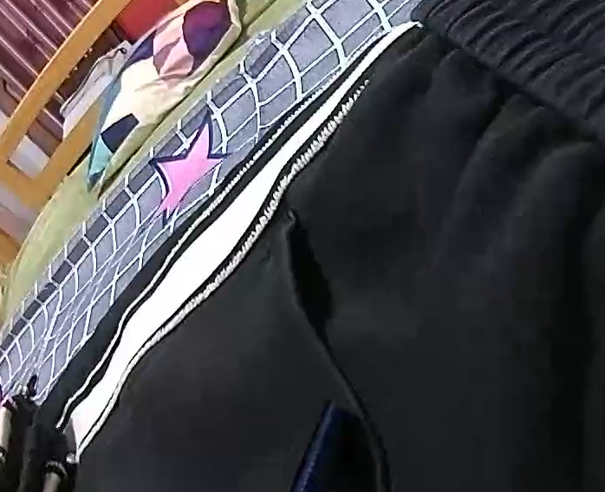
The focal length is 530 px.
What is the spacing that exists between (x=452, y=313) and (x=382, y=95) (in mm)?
75

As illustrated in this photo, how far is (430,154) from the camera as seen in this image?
0.124 m

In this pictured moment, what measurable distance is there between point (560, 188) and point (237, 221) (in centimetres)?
15.9

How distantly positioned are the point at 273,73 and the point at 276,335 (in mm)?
353

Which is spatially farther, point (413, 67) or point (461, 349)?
point (413, 67)

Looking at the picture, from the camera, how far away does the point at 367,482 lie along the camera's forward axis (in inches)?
3.88

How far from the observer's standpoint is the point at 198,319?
0.208 m

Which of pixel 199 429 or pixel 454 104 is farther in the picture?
pixel 199 429

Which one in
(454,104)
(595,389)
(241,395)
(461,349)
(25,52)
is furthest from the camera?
(25,52)

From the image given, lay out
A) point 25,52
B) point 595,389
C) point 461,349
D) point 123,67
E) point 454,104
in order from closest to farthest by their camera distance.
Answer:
1. point 595,389
2. point 461,349
3. point 454,104
4. point 123,67
5. point 25,52

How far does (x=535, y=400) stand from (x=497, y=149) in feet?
0.165

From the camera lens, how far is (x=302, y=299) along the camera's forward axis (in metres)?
0.145

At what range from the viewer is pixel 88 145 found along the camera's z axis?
1.234 metres

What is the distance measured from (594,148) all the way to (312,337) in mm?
81

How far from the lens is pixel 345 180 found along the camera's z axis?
0.150 m

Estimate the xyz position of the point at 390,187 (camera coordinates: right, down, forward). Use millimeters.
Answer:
(22, -15, 135)

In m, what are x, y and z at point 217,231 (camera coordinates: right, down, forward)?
(-0.038, -0.007, 0.238)

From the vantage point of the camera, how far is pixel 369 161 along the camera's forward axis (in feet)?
0.471

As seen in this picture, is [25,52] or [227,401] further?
[25,52]

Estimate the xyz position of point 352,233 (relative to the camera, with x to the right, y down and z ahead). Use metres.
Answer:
(0.013, -0.003, 0.143)

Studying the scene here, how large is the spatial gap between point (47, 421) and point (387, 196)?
290 mm

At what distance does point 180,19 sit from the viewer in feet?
2.908

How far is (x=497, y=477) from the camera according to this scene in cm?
7.4
